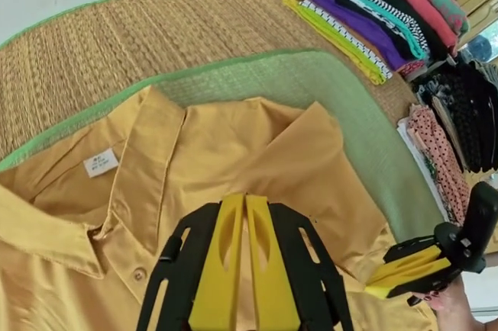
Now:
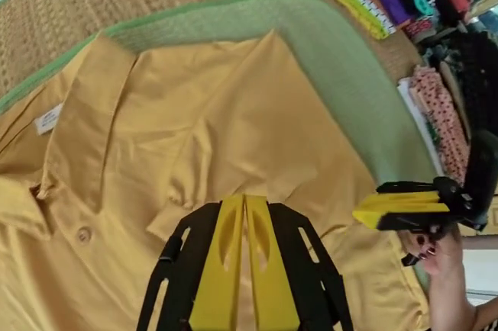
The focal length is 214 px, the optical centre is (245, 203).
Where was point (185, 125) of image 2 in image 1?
[228, 177]
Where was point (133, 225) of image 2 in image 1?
hidden
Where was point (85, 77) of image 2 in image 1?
[141, 128]
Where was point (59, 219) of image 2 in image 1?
[112, 259]
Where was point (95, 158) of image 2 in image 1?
[152, 204]
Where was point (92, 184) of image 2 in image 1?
[149, 229]
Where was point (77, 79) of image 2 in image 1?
[134, 129]
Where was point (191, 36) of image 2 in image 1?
[226, 94]
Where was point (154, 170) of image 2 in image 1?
hidden
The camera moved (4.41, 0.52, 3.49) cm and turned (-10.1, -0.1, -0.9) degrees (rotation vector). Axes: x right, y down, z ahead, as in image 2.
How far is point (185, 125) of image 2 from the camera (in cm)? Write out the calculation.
Same point in image 1: (228, 177)
Lens distortion: too large to triangulate
Estimated depth ≈ 20.0 cm
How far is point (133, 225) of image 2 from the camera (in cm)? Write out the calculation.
Same point in image 1: hidden, so can't triangulate
Estimated depth ≈ 18.2 cm
